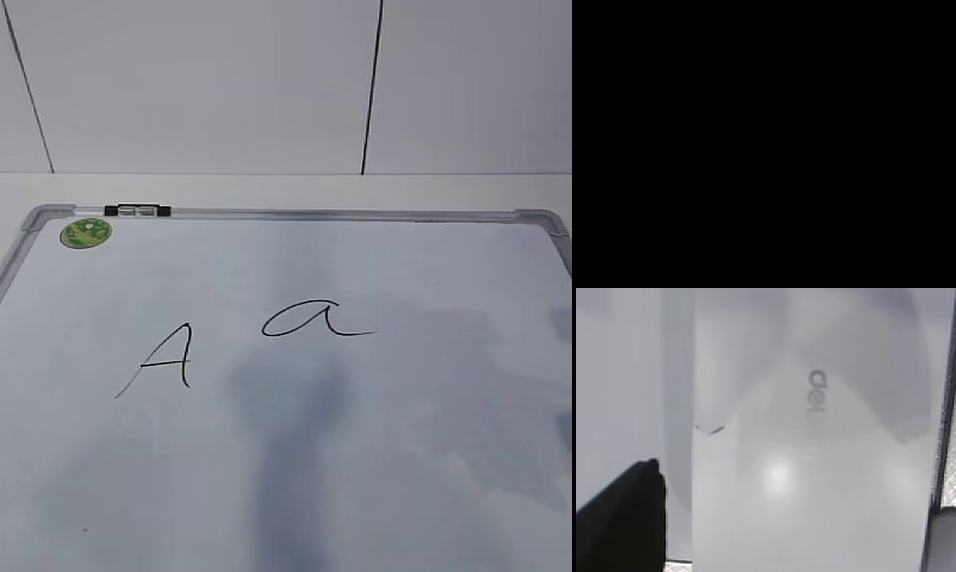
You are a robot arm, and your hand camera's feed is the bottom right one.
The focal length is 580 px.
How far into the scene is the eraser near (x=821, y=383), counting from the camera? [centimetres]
14.3cm.
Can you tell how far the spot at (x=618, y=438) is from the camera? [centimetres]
19.6cm.
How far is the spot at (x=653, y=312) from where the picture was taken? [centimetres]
18.1cm.
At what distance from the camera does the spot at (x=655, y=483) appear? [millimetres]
116mm.
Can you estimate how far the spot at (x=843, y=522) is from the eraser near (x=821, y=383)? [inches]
1.5in.
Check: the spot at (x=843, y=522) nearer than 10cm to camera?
No.
